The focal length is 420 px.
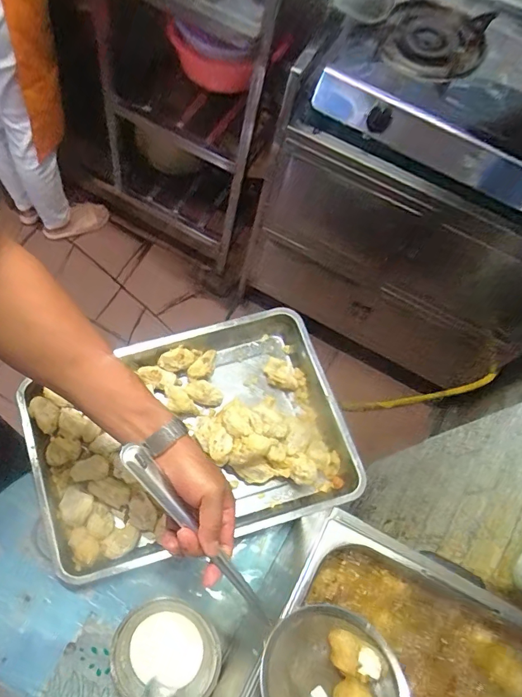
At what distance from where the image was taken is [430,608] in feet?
1.582

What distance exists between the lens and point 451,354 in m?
1.349

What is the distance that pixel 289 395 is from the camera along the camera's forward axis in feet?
2.471

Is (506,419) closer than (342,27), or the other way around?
(506,419)

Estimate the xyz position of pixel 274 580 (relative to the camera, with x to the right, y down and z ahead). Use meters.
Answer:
(0.019, 0.360, 0.594)

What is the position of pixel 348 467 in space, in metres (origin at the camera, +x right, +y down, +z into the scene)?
(0.137, 0.209, 0.712)

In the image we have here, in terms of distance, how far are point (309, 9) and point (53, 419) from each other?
1.038 m

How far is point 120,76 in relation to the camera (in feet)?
4.018

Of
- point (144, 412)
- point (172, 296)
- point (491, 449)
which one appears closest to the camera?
point (144, 412)

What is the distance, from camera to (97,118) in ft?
4.441

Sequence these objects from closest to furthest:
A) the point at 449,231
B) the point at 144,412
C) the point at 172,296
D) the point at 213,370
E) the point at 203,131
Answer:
the point at 144,412 → the point at 213,370 → the point at 449,231 → the point at 203,131 → the point at 172,296

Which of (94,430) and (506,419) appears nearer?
(94,430)

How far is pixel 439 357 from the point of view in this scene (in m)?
1.379

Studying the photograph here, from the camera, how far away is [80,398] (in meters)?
0.381

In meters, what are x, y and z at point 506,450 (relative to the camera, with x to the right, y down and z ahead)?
(0.399, 0.190, 0.780)

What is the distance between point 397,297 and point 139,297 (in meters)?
0.905

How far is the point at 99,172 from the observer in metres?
1.507

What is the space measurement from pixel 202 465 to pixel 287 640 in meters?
0.216

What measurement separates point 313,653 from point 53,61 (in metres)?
1.421

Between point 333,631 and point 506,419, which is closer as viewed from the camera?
point 333,631

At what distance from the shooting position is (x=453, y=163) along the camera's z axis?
1.010 metres

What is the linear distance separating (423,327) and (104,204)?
4.029 ft

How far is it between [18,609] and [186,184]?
138.0 centimetres
